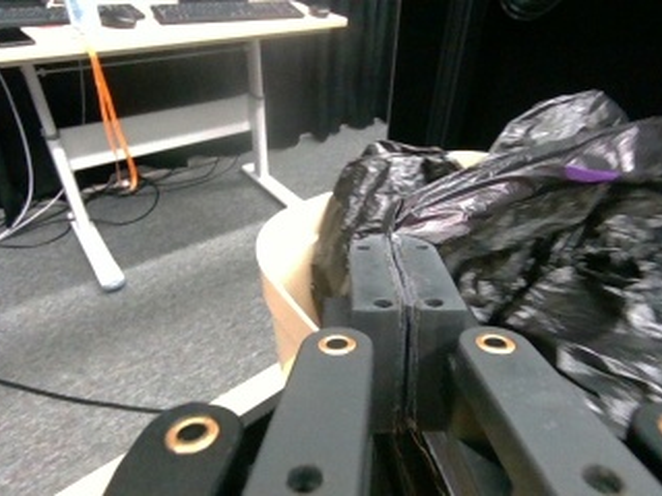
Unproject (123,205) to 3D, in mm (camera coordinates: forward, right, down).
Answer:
(1823, -833, -170)

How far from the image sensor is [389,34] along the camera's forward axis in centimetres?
233.5

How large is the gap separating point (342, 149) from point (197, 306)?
1.259 m

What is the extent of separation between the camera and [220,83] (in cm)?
182.4

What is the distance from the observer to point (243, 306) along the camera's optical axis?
4.644 ft

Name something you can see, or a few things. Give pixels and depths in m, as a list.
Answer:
- white desk (112, 32): 1.134 m
- crumpled bag (607, 257): 0.184 m

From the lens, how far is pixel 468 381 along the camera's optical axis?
0.223 feet

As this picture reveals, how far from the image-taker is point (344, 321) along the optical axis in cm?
8.8

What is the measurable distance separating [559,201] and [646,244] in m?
0.041

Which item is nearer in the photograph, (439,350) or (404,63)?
(439,350)

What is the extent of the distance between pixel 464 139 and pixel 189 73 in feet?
3.505

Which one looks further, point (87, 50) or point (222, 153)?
point (222, 153)

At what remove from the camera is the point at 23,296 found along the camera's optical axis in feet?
4.630

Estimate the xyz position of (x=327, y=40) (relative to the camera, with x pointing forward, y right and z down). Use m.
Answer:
(2.108, -0.013, -0.978)

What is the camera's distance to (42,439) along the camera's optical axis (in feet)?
3.471

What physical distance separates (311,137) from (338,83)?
0.313m

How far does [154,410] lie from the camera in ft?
3.682

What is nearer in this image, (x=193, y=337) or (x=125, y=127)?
(x=193, y=337)
